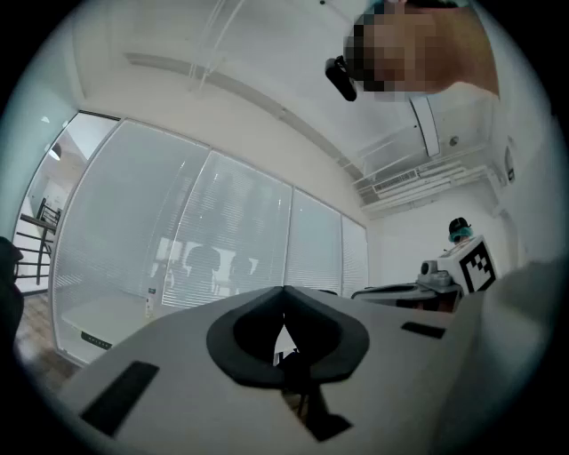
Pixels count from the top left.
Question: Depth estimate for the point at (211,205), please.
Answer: About 4 ft from the camera.

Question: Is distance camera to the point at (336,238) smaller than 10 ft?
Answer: Yep.

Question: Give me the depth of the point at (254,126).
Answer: 5 ft, roughly.

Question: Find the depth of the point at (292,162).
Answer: It's 6 ft away.

